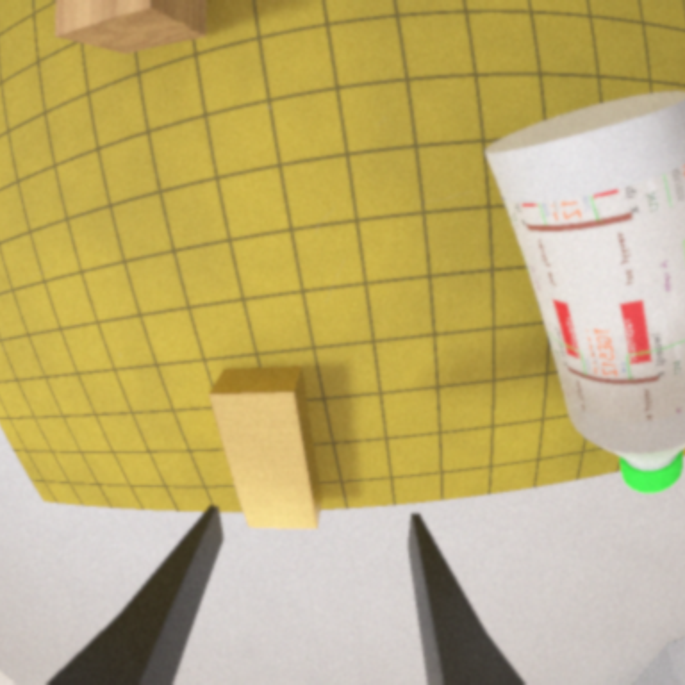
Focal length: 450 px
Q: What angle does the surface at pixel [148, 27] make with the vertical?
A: 0°
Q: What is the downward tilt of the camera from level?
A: 64°
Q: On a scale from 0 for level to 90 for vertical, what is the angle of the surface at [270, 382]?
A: 90°
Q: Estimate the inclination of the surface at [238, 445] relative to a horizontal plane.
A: 0°
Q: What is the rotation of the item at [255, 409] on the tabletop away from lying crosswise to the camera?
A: 85°
